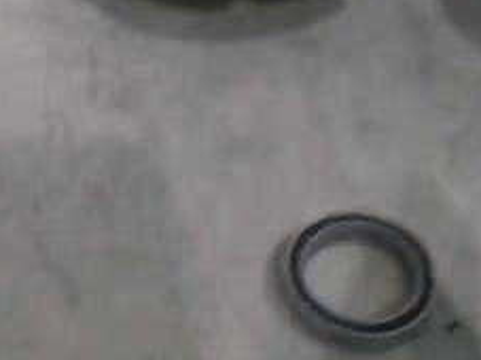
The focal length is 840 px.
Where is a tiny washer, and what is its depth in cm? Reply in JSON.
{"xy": [333, 229], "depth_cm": 12.1}
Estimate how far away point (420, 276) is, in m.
0.115
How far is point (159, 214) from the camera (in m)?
0.127
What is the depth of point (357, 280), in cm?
11.6
